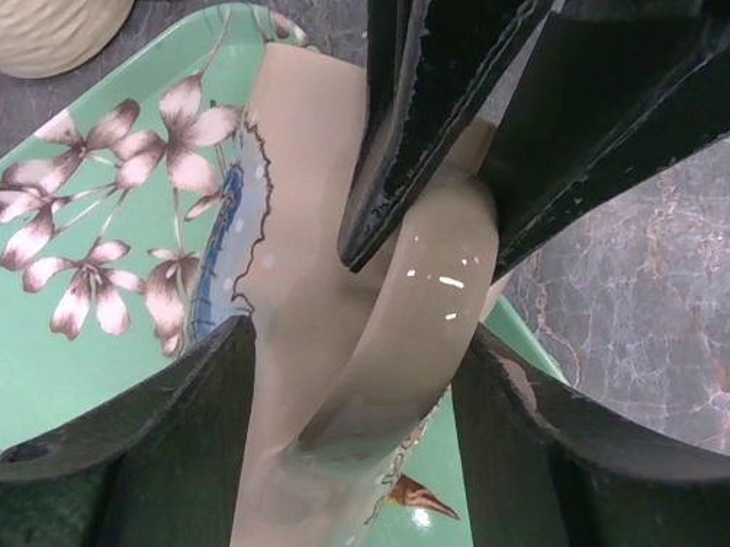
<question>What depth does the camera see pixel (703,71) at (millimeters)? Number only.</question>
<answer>76</answer>
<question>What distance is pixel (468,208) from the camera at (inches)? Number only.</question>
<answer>4.3</answer>
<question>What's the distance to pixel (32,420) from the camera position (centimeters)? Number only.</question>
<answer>28.1</answer>
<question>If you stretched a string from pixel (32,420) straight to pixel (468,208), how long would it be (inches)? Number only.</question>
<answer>9.9</answer>
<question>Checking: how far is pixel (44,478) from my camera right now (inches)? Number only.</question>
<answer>2.1</answer>
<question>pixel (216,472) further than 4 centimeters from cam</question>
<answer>Yep.</answer>
